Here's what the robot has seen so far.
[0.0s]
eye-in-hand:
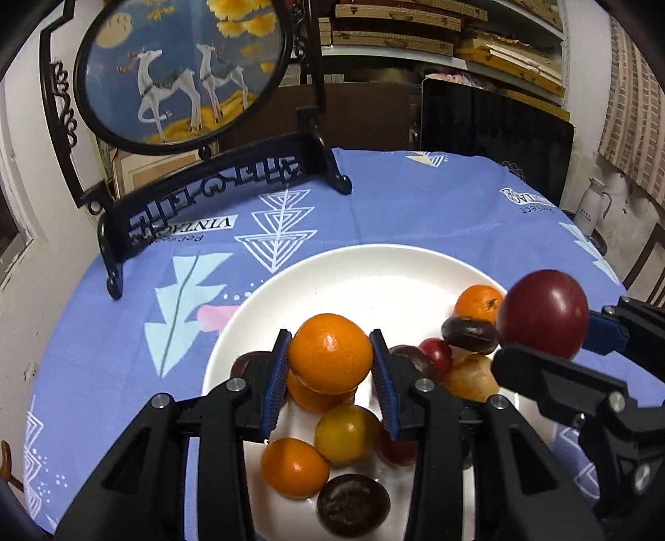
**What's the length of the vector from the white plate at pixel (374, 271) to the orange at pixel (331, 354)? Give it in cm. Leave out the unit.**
14.3

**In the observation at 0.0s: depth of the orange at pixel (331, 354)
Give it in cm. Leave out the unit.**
9.8

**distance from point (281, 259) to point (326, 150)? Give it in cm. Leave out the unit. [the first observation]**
20.4

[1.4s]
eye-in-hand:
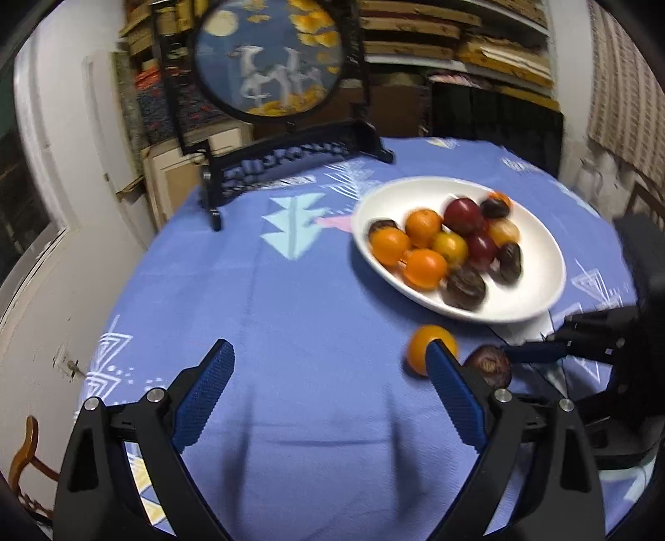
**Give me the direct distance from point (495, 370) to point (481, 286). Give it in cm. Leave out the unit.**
7.6

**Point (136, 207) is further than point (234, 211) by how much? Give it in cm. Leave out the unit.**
68.7

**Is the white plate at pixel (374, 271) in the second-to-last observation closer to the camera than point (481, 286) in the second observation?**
no

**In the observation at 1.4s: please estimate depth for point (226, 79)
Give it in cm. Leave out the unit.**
30.0

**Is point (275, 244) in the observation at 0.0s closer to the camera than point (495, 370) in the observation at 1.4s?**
no

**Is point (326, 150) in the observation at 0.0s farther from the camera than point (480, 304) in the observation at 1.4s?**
yes

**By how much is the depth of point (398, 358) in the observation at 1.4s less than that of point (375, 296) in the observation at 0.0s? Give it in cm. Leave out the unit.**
3.6

